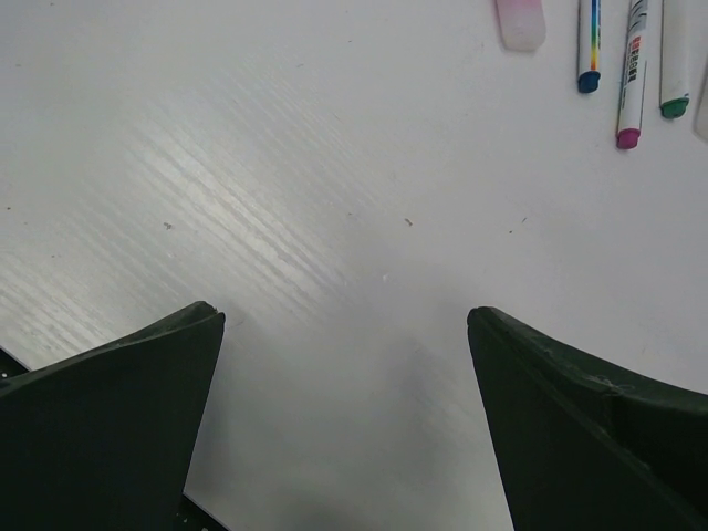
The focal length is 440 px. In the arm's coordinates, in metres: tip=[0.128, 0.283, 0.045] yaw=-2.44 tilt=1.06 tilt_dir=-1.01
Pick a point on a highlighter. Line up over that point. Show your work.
Highlighter: at (520, 20)
Going straight down, the gripper lands at: (324, 320)
Offset right in the picture ≈ 0.107 m
Offset up in the picture ≈ 0.165 m
Picture right, in the arm's axes = (cos(yaw), sin(yaw)) = (cos(-2.44), sin(-2.44)) = (-0.764, -0.645)
Picture up, in the arm's axes = (-sin(yaw), cos(yaw)) = (0.645, -0.764)
Move = offset right × picture right + offset up × picture up = 0.107 × (-0.764, -0.645) + 0.165 × (0.645, -0.764) = (0.025, -0.195) m
Target = tip + move = (0.128, 0.283) + (0.025, -0.195) = (0.153, 0.088) m
Length of the move = √(0.025² + (-0.195)²) = 0.197 m
Lined up already (within 0.02 m)? 0.197 ≥ 0.02, so no
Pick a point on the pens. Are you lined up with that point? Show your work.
Pens: at (590, 50)
Going straight down, the gripper lands at: (324, 320)
Offset right in the picture ≈ 0.145 m
Offset up in the picture ≈ 0.150 m
Picture right, in the arm's axes = (cos(yaw), sin(yaw)) = (cos(-2.44), sin(-2.44)) = (-0.764, -0.645)
Picture up, in the arm's axes = (-sin(yaw), cos(yaw)) = (0.645, -0.764)
Move = offset right × picture right + offset up × picture up = 0.145 × (-0.764, -0.645) + 0.150 × (0.645, -0.764) = (-0.014, -0.208) m
Target = tip + move = (0.128, 0.283) + (-0.014, -0.208) = (0.114, 0.075) m
Length of the move = √((-0.014)² + (-0.208)²) = 0.208 m
Lined up (within 0.02 m)? 0.208 ≥ 0.02, so no
